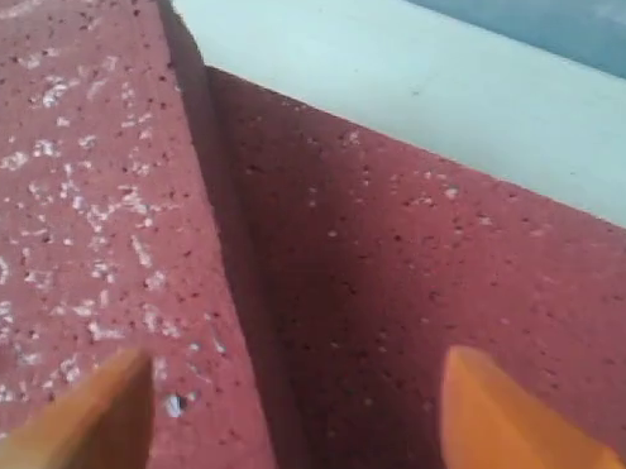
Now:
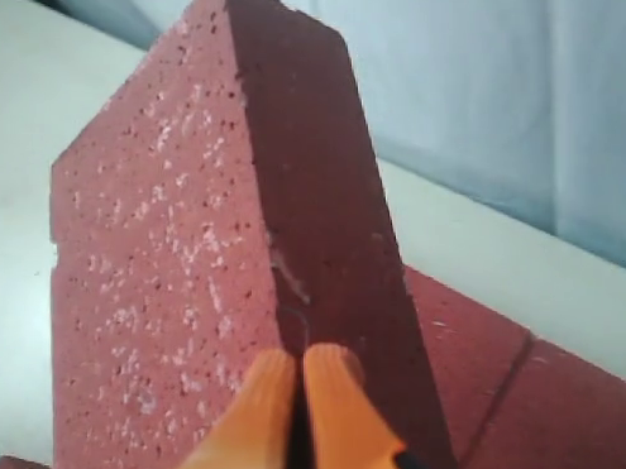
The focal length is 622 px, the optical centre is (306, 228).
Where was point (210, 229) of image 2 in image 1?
moved
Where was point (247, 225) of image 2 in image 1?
moved
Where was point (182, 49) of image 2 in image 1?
moved
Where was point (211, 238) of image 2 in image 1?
moved
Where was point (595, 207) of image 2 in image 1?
out of view
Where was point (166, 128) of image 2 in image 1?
moved
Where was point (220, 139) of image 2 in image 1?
moved
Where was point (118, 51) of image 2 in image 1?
out of view
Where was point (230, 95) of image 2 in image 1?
moved
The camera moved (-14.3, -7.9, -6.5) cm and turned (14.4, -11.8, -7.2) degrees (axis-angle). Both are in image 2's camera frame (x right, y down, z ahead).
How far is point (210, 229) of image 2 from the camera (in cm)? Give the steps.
In image 1: it moved, so can't triangulate
Depth ≈ 13.2 cm
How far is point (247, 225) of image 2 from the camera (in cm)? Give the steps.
In image 1: it moved, so can't triangulate
Depth ≈ 12.3 cm
